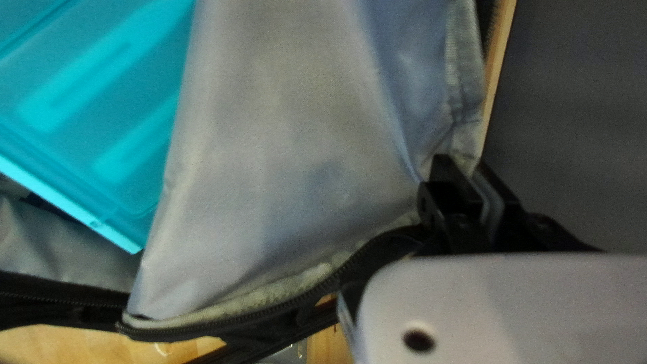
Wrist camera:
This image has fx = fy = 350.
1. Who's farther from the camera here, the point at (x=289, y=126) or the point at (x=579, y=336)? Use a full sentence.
Seen from the camera, of the point at (x=289, y=126) and the point at (x=579, y=336) the further one is the point at (x=289, y=126).
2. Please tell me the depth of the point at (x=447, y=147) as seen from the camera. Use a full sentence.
Looking through the camera, the point at (x=447, y=147) is about 15.3 cm away.
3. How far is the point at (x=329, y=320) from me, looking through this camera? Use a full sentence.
The point at (x=329, y=320) lies at roughly 42.0 cm from the camera.
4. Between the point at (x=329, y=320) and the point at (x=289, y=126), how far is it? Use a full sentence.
The vector from the point at (x=289, y=126) to the point at (x=329, y=320) has a length of 33.1 cm.
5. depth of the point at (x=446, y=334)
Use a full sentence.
The camera sees the point at (x=446, y=334) at a depth of 6.8 cm.
